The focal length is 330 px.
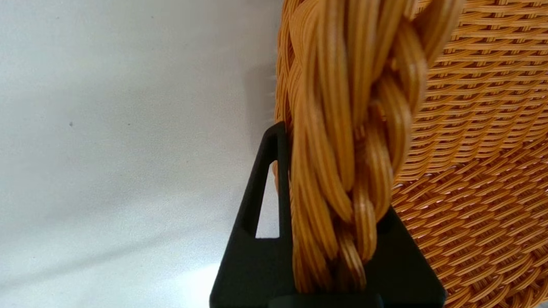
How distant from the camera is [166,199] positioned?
0.665 ft

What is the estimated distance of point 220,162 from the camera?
0.656 feet

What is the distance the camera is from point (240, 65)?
16.6cm

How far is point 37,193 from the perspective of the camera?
0.167 meters

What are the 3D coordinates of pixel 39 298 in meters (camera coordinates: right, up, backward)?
(-0.149, -0.092, -0.216)

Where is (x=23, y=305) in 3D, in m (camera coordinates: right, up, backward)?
(-0.158, -0.096, -0.214)

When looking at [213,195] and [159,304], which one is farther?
[159,304]

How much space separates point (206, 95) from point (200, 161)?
0.043 metres

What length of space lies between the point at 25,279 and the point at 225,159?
0.138m

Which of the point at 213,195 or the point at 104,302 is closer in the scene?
the point at 213,195

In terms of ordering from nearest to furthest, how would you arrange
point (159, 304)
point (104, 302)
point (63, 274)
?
point (63, 274)
point (104, 302)
point (159, 304)

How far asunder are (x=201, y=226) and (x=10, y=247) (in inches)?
4.11

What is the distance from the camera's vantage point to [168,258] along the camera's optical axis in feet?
0.784

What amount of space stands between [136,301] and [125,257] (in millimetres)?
58

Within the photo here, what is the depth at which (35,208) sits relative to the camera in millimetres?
173

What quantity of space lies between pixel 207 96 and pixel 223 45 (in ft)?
0.091

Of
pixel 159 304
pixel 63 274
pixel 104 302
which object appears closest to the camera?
pixel 63 274

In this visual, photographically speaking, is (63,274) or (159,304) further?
(159,304)

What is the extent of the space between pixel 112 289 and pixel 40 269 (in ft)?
0.170

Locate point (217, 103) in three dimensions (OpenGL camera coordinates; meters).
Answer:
(-0.030, 0.027, -0.174)

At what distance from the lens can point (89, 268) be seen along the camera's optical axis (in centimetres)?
21.5

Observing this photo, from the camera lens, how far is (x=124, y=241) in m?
0.211

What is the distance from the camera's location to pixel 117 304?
25.1 centimetres
